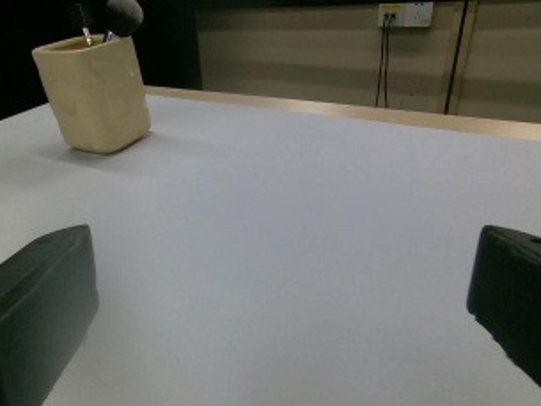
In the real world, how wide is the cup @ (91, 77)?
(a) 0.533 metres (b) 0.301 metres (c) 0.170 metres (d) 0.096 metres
d

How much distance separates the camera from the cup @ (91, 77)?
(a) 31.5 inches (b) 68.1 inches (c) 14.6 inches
c

